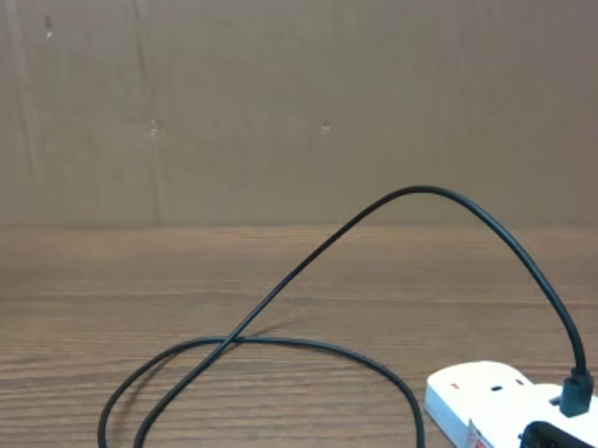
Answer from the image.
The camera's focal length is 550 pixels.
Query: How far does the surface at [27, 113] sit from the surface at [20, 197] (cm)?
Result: 10.5 centimeters.
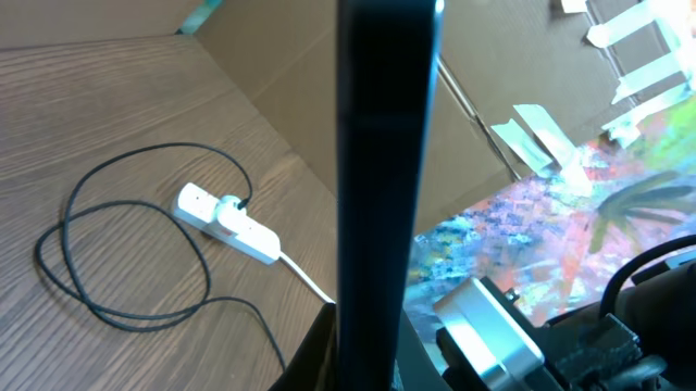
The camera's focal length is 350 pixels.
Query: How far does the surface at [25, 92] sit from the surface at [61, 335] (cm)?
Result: 32.5 centimeters.
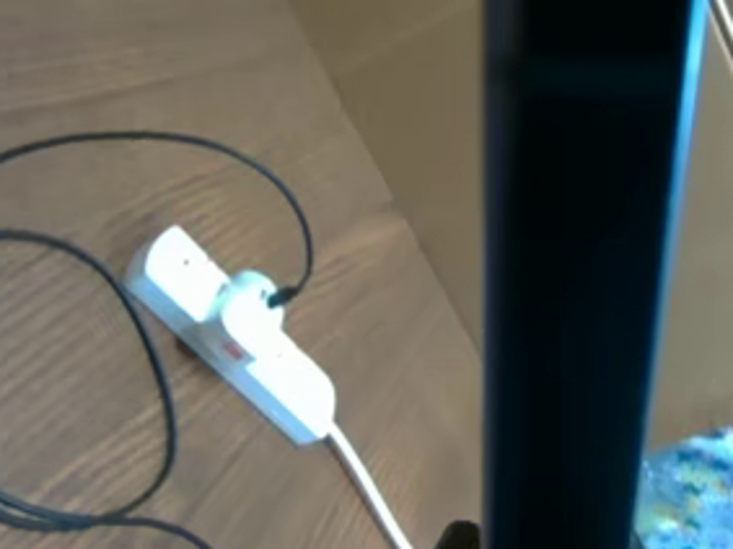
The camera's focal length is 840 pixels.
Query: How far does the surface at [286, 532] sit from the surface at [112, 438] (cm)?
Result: 16.5 centimeters.
